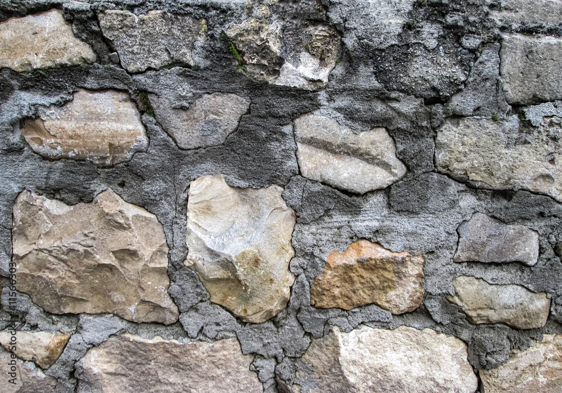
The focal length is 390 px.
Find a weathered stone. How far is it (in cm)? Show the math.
Pixel: (92, 258)
Endpoints: (13, 228), (167, 286)
Size in pixels = sqrt((167 - 13)^2 + (286 - 228)^2) = 165 px
Real size: about 32.0 cm
Distance from the camera = focal length * real size / size in pixels = 390 * 32.0 / 165 = 75.6 cm
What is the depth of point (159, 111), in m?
0.748
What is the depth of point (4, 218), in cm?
74.8
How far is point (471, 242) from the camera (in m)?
0.782
